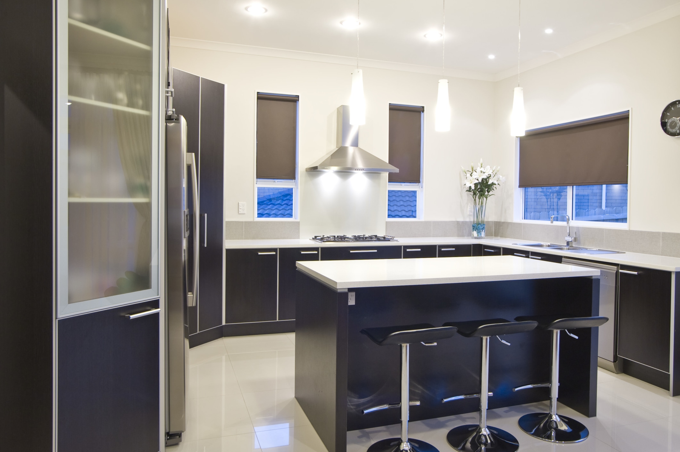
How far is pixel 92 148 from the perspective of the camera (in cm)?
202

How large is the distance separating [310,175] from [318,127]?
0.54 m

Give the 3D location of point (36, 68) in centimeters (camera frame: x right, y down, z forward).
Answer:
(-112, -58, 182)

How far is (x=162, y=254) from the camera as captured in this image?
232cm

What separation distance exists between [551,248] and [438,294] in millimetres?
2174

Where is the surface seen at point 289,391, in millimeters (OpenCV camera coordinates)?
(-342, 1140, 3399)

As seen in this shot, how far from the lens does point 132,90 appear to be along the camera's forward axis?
2.16 metres

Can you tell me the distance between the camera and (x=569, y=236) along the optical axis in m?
4.83

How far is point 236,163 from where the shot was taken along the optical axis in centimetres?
508

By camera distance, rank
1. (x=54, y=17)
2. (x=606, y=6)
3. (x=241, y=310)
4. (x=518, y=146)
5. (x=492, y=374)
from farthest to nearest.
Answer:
(x=518, y=146)
(x=241, y=310)
(x=606, y=6)
(x=492, y=374)
(x=54, y=17)

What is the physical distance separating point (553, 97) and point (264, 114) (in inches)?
122

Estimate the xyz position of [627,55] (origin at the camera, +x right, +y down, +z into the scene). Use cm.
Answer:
(256, -152, 420)

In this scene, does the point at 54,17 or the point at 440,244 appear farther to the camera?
the point at 440,244

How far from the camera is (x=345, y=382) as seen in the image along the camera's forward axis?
2481 millimetres

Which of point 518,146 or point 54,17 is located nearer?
point 54,17

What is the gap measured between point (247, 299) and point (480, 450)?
273 cm

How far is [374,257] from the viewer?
5.04m

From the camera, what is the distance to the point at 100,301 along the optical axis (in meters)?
2.06

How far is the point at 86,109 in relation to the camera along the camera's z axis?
6.50 feet

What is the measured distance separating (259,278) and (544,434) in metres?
2.85

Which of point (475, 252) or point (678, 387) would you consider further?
point (475, 252)

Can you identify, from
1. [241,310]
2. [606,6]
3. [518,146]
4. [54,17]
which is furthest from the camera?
[518,146]

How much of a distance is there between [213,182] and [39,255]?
8.60ft
